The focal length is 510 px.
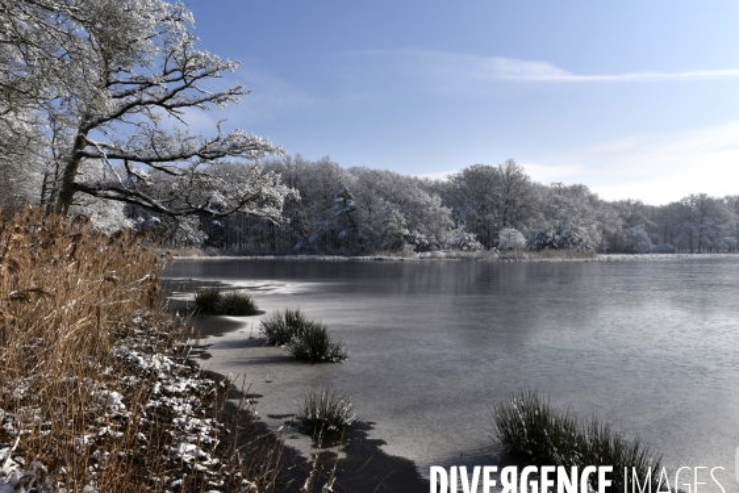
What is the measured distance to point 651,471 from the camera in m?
3.54

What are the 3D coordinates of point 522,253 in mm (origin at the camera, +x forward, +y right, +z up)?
(49187, 14725, -629)

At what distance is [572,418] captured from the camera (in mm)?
5125

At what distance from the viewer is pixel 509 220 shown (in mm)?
65520

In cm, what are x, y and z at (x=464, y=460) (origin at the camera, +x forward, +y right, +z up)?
(428, 79, -178)

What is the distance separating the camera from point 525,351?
27.5 feet

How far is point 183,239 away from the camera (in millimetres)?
11613

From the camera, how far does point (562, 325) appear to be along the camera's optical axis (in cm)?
1087

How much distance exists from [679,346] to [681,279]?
1798 cm

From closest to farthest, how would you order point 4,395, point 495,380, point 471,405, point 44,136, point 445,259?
point 4,395 → point 471,405 → point 495,380 → point 44,136 → point 445,259

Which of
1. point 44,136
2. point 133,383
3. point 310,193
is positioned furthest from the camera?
point 310,193

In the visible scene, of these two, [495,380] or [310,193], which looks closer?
[495,380]

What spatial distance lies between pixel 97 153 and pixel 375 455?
9.88m

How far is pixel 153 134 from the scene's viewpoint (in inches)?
474

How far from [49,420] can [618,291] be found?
18.7 m

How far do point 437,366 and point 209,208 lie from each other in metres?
7.17

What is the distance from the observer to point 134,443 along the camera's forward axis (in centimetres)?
335

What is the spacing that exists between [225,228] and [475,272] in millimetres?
47125

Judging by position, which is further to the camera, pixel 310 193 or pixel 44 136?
pixel 310 193

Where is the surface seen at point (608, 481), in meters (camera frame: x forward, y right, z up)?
(3.47, 1.62, -1.59)

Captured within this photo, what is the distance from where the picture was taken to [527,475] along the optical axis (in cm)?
401

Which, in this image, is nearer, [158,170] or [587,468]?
[587,468]

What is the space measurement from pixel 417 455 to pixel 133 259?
648 cm
